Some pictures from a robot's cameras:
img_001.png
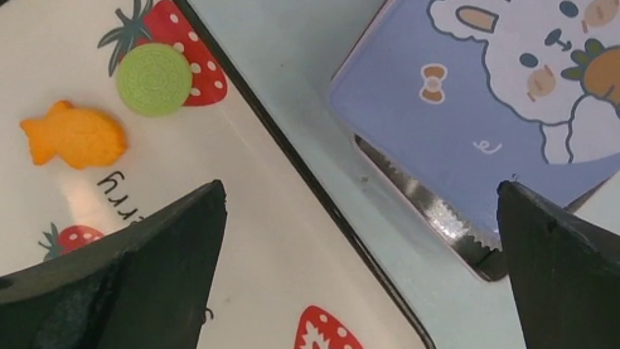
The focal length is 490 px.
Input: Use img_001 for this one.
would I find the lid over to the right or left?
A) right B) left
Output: A
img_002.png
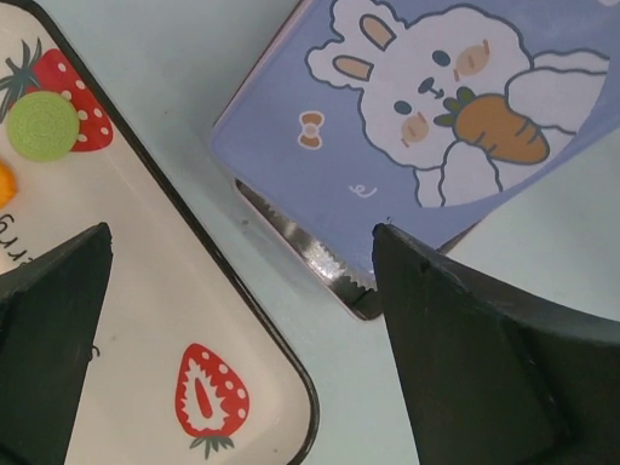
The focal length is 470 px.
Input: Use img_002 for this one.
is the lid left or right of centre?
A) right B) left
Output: A
